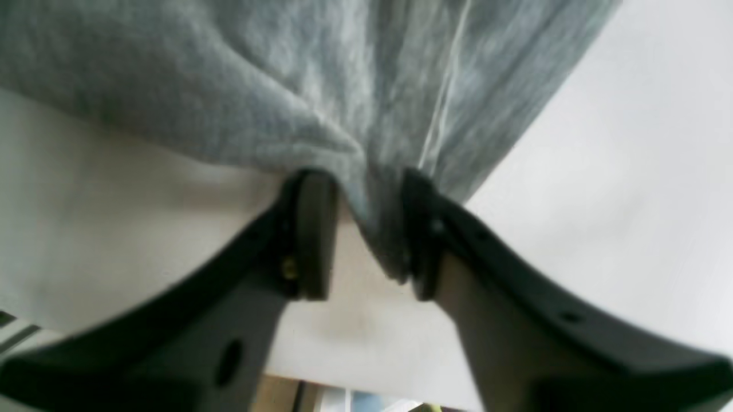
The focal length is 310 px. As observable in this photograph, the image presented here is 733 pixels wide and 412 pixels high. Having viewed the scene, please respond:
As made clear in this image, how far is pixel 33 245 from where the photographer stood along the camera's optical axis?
142 millimetres

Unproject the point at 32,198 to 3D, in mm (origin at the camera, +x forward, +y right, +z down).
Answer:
(138, -150, -4)

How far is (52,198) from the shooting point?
0.455ft

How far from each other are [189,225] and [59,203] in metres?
0.059

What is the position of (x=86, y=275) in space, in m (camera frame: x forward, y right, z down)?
(0.145, -0.131, 0.032)

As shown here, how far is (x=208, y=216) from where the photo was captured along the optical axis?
0.141 metres

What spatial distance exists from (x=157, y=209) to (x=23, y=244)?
0.067 meters

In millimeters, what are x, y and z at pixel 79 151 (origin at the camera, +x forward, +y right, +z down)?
(135, -125, -24)

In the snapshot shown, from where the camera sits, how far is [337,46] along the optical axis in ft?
0.379

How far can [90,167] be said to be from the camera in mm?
137

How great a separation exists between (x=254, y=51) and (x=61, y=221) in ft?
0.389

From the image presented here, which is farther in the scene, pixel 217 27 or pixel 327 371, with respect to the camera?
pixel 327 371

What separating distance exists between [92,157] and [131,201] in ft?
0.081

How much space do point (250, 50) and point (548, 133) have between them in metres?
0.139

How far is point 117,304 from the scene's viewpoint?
0.483 ft

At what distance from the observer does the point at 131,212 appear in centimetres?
14.0

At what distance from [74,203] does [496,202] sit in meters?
0.198

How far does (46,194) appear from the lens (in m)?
0.138

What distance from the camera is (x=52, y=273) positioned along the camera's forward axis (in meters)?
0.145
